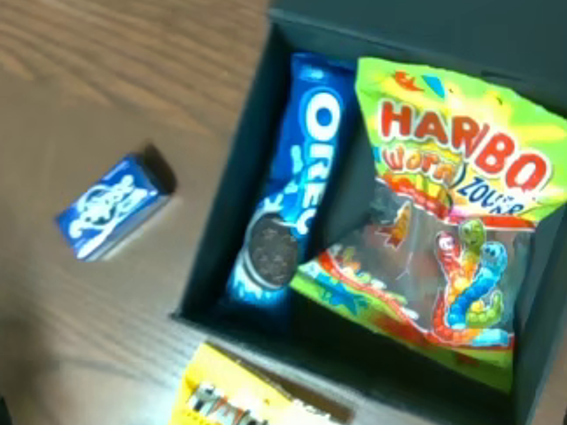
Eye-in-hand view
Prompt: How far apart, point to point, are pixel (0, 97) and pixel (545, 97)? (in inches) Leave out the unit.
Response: 15.3

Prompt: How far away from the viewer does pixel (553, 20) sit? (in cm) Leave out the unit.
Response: 29.7

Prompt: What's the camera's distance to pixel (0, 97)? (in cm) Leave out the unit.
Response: 44.5

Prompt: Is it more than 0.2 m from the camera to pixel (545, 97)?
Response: yes

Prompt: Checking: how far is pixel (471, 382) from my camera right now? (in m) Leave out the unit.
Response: 0.333

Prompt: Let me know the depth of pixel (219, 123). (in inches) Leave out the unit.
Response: 15.9

